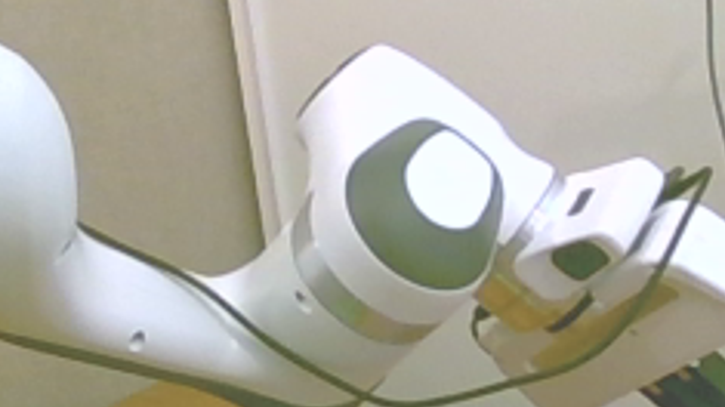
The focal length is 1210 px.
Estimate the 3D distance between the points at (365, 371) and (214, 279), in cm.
10.0
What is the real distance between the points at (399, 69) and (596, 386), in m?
0.229
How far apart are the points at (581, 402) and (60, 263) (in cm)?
35.9
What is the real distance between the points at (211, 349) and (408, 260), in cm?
12.4
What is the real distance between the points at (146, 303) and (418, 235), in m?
0.143
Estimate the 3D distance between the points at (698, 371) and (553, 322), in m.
0.085
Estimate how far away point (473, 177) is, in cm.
60.5
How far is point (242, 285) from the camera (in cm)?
65.2
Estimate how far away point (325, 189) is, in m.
0.598
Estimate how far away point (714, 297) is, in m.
0.624
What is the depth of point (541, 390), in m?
0.760
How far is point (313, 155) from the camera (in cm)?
63.7
